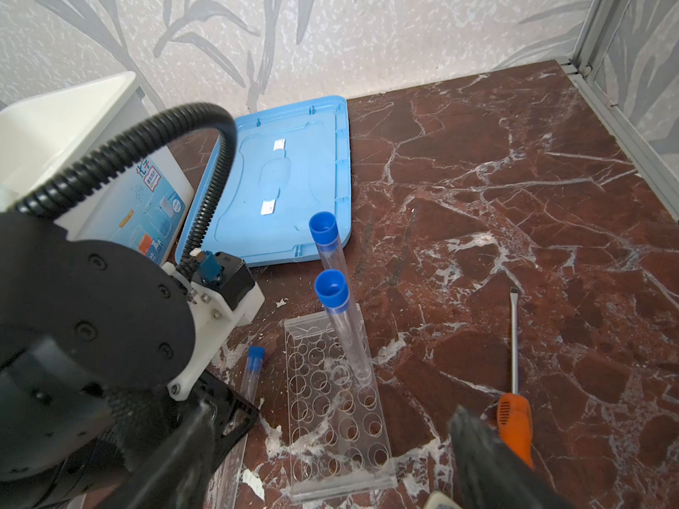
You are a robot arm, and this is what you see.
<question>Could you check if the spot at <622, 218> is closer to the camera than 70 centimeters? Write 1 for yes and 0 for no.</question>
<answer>1</answer>
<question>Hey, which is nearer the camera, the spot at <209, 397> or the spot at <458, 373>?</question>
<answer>The spot at <209, 397>.</answer>
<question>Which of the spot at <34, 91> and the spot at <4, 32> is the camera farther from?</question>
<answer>The spot at <34, 91>.</answer>
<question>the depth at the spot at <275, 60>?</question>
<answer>~53.9 centimeters.</answer>
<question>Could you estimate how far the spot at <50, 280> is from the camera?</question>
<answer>~8.4 centimeters.</answer>
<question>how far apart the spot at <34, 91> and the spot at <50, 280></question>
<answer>~84.6 centimeters.</answer>
